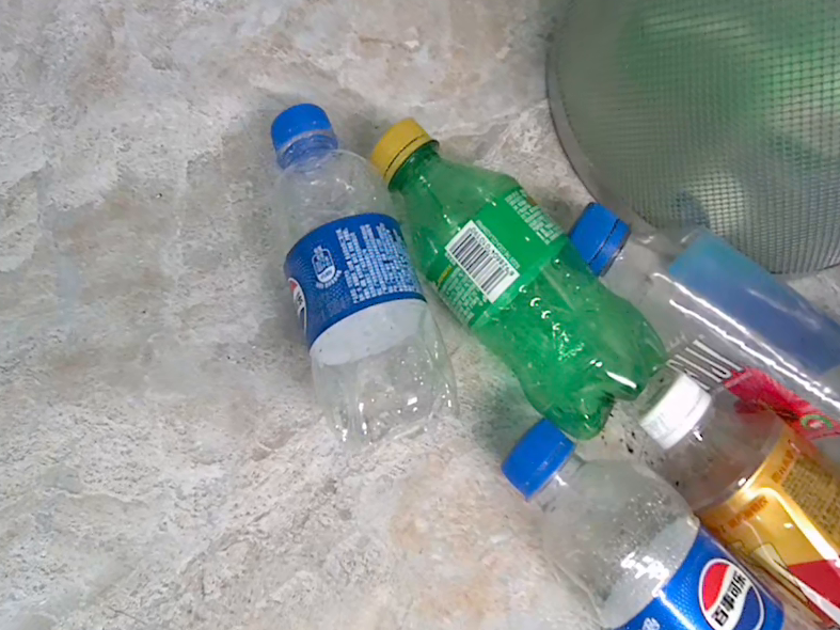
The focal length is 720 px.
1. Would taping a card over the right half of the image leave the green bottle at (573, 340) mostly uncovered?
No.
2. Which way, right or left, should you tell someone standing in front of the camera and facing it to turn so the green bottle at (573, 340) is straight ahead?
Left.
